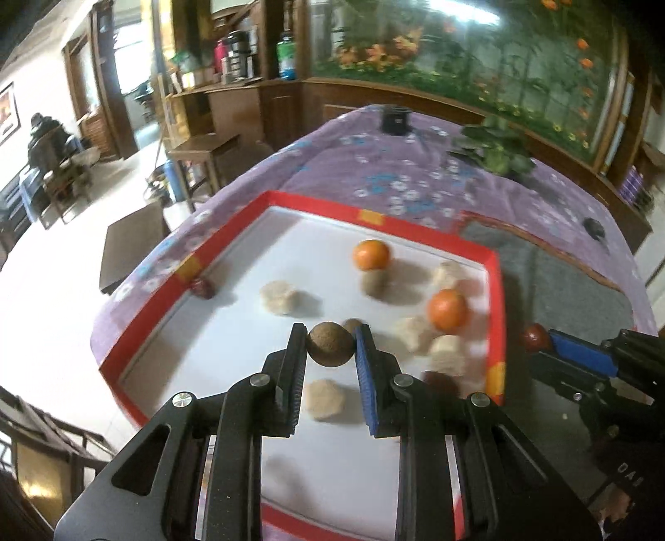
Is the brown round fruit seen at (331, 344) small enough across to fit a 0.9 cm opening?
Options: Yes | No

No

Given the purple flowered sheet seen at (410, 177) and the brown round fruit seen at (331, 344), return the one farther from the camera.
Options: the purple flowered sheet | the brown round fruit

the purple flowered sheet

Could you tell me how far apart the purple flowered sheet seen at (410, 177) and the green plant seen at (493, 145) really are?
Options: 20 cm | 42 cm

20 cm

